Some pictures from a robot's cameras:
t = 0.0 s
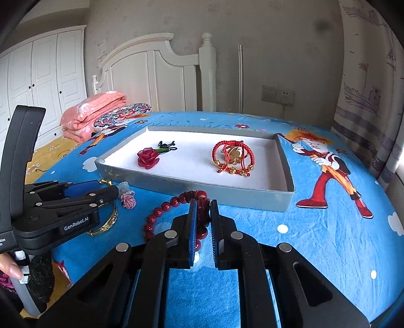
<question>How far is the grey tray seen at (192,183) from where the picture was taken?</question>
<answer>169mm</answer>
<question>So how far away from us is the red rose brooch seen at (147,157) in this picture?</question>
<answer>242mm</answer>
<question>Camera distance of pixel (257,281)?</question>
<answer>43mm</answer>
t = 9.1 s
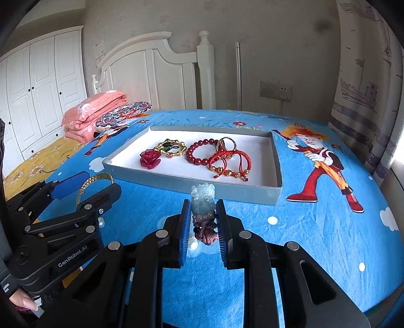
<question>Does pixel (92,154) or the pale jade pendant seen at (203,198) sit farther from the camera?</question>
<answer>pixel (92,154)</answer>
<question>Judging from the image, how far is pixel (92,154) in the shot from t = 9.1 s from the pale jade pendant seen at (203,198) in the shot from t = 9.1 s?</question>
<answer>381mm</answer>
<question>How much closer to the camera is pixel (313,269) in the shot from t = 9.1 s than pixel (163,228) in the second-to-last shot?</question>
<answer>109mm</answer>
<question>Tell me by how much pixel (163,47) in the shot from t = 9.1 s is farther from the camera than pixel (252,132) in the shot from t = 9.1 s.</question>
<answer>472mm</answer>
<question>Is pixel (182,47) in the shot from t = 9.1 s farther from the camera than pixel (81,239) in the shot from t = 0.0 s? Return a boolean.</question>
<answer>true</answer>
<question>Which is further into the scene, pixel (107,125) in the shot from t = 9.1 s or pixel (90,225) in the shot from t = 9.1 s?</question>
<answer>pixel (107,125) in the shot from t = 9.1 s</answer>
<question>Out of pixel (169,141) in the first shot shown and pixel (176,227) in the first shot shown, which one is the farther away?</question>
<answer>pixel (169,141) in the first shot shown</answer>
